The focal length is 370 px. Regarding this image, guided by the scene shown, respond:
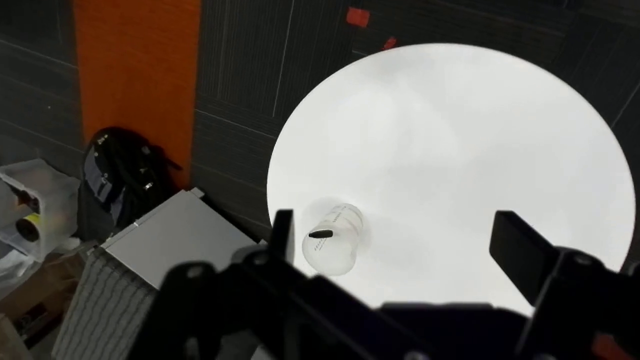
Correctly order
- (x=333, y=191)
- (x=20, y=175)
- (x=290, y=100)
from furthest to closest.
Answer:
(x=20, y=175)
(x=290, y=100)
(x=333, y=191)

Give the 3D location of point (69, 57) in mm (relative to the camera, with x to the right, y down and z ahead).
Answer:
(-1104, -538, 1597)

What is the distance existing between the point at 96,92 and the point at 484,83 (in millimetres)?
1679

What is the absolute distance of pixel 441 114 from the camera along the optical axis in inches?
22.14

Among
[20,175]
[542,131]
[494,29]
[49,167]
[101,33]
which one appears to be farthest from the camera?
[49,167]

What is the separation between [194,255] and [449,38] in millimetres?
1174

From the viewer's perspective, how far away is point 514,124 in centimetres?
53.9

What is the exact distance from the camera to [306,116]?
0.628m

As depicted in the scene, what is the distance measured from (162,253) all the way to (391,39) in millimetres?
1072

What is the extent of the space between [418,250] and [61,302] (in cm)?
191.9

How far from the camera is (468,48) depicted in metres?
0.514

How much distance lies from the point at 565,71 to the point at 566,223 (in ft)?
2.508

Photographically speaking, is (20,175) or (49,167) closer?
(20,175)

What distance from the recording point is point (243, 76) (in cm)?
140.6

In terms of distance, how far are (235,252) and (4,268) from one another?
3.968 feet

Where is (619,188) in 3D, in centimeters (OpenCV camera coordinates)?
(43.2, 1.1, 53.6)

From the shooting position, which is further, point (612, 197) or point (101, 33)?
point (101, 33)

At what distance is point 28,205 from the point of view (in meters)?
1.742

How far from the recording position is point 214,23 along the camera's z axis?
1352 mm

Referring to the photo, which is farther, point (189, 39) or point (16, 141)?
point (16, 141)

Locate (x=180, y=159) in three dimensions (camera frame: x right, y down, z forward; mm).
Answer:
(-646, -97, 1660)

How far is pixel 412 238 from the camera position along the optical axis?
668 millimetres

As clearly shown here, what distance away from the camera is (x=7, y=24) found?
162.5cm
